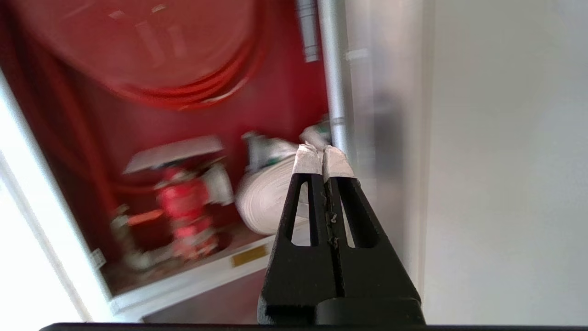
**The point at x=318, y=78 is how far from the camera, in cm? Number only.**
81

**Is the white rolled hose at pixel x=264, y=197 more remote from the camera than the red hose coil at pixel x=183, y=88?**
Yes

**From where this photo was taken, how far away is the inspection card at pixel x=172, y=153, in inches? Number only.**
26

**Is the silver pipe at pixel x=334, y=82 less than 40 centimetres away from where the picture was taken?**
No

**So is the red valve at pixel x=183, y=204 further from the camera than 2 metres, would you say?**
No

